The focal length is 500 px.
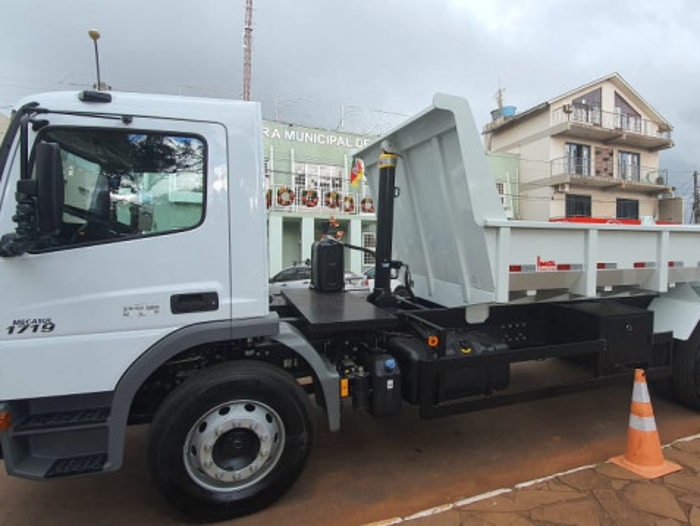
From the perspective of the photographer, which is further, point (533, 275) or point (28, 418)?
point (533, 275)

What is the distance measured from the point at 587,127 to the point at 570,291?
1012 inches

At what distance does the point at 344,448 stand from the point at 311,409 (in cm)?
116

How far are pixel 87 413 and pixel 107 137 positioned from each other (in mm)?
1686

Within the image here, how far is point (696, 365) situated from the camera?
4.60 meters

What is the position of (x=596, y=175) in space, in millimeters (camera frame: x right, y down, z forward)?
(14501, -5155, 27415)

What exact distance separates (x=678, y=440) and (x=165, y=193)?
4654 mm

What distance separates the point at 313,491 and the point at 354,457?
62 centimetres

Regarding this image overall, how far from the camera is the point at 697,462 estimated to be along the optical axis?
359 centimetres

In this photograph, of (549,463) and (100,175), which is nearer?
(100,175)

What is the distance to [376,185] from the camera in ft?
18.4

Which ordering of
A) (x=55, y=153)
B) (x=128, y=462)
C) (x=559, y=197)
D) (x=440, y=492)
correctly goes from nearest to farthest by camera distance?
(x=55, y=153) < (x=440, y=492) < (x=128, y=462) < (x=559, y=197)

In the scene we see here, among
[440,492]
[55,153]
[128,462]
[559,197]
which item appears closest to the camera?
[55,153]

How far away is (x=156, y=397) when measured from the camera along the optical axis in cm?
364

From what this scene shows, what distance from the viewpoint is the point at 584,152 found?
27.6 m

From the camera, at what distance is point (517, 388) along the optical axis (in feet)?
19.4

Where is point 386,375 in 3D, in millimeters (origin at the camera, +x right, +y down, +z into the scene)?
(286, 825, 3672)

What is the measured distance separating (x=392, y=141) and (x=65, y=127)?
269 centimetres

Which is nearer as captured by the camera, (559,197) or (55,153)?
(55,153)

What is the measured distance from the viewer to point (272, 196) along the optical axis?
72.1 feet

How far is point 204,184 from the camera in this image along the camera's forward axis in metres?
3.36

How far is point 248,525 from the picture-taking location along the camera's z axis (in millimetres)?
3323

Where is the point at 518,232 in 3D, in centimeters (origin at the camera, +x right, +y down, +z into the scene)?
(137, -25, 388)
